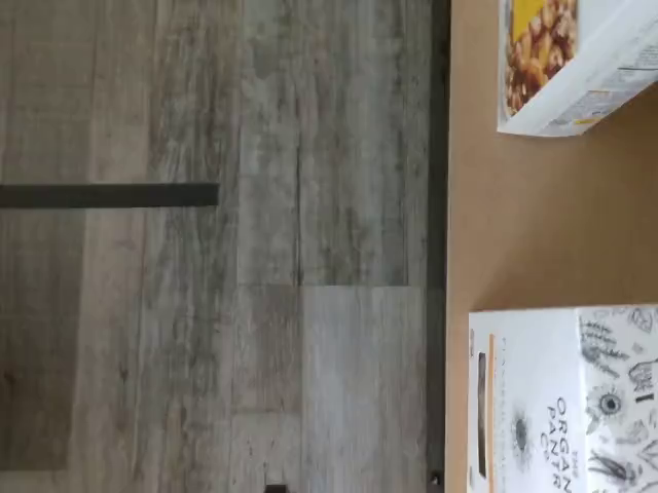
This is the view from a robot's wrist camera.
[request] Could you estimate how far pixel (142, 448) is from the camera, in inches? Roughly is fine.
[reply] About 18 in.
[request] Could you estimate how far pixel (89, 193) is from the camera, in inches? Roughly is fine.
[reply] About 19 in.
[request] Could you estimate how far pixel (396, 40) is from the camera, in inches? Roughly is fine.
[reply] About 20 in.
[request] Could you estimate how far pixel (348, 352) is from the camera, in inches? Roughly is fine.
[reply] About 19 in.
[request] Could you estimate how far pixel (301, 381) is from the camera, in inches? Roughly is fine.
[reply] About 19 in.
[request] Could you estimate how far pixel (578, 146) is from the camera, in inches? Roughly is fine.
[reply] About 17 in.
